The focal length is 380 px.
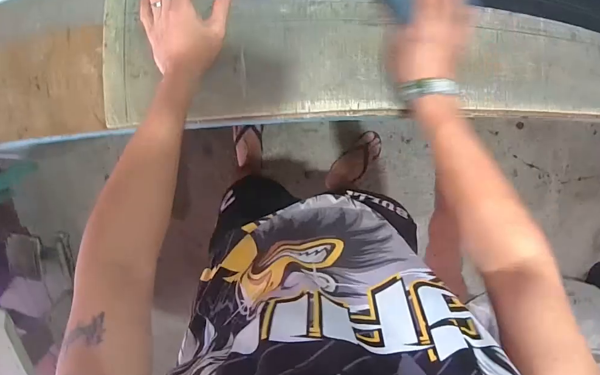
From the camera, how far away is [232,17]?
17.56 inches

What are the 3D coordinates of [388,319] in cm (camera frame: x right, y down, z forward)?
(6.4, 9.9, 26.3)

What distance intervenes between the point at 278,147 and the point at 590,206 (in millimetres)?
1476

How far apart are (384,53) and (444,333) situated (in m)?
0.353

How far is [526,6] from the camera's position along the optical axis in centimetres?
41.9

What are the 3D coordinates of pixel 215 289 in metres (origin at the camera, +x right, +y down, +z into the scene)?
(-0.097, 0.113, 0.399)

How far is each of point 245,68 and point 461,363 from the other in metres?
0.408

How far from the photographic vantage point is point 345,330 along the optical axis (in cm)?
24.4

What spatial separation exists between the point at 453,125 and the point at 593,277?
186.9 cm

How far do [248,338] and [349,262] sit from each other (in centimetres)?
12.5

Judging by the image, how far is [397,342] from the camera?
0.790 feet

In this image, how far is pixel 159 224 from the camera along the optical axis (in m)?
0.349

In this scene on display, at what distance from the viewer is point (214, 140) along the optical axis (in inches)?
50.20

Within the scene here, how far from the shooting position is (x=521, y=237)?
32.4 cm

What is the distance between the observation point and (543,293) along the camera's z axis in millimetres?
264

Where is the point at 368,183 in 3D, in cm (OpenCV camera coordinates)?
(24.3, -1.4, 131.5)

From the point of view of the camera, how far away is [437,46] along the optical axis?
0.412 meters

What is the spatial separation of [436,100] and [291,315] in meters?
0.295
